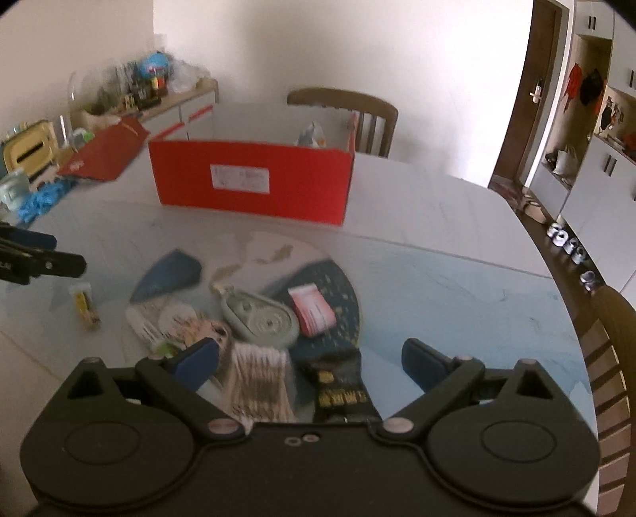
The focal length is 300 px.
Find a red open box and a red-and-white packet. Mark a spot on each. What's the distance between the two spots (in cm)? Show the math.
Red open box: pixel (254, 179), depth ≈ 35.3 cm
Red-and-white packet: pixel (314, 308), depth ≈ 25.8 cm
Offset across the image ≈ 16.5 cm
Depth offset = 35.3 - 25.8 = 9.5 cm
Straight-line distance = sqrt(offset across the image^2 + depth offset^2) = sqrt(16.5^2 + 9.5^2) = 19.0 cm
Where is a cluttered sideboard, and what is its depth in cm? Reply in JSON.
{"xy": [159, 92], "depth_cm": 94.0}
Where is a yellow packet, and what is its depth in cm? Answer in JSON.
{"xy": [85, 304], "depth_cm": 24.2}
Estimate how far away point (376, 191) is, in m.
0.465
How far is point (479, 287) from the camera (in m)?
0.325
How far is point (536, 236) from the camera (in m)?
1.845
